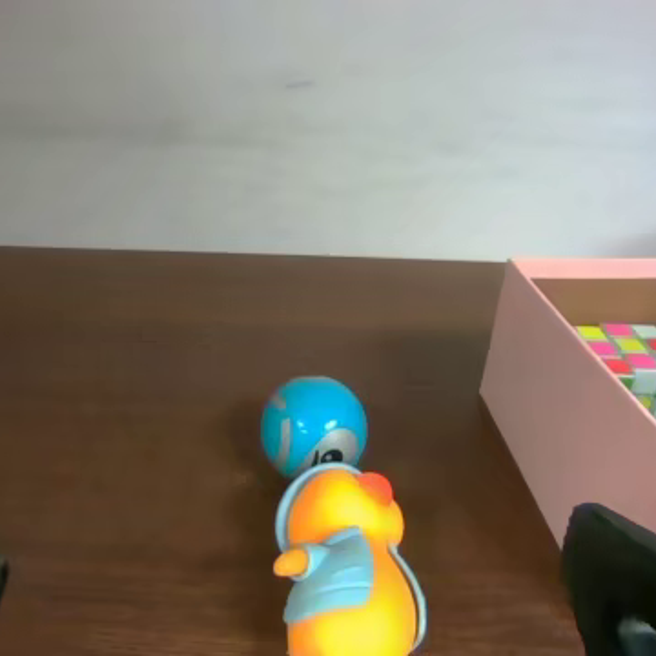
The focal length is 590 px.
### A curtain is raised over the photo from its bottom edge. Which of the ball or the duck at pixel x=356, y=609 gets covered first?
The duck

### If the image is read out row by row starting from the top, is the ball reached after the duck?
No

